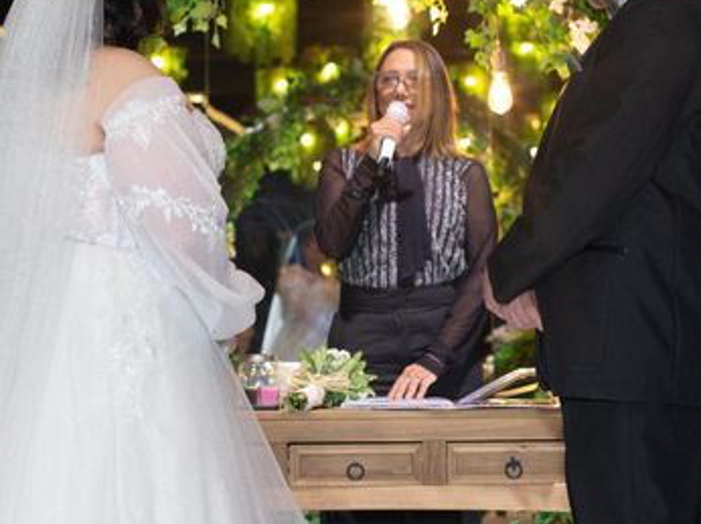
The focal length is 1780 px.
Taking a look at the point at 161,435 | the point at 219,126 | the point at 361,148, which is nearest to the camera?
the point at 161,435

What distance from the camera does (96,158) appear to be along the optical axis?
3.27 m

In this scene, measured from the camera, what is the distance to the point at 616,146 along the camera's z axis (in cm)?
334

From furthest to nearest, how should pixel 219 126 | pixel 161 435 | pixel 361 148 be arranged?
1. pixel 219 126
2. pixel 361 148
3. pixel 161 435

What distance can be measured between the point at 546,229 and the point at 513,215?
3.80 metres

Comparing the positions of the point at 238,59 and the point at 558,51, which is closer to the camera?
the point at 558,51

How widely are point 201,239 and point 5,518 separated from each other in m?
0.62

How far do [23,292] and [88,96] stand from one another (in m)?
0.38

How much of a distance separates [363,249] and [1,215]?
168cm

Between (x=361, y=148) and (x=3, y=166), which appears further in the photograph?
(x=361, y=148)

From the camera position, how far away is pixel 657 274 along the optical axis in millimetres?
3414

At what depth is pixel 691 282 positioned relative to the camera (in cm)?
343

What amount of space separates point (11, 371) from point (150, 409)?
26cm

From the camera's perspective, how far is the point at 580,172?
11.0ft

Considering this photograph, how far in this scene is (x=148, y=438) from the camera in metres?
3.22

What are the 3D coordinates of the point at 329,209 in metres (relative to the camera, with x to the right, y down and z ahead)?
(-0.06, -0.14, 4.71)

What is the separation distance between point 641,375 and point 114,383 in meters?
0.99

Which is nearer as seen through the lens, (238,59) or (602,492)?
(602,492)

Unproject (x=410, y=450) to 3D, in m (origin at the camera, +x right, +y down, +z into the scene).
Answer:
(0.14, 0.45, 4.24)

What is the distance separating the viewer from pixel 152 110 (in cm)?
324

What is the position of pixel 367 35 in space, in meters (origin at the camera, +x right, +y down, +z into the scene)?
(0.07, -0.94, 7.34)

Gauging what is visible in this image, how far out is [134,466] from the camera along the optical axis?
3.20m

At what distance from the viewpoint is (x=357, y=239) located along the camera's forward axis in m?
4.75
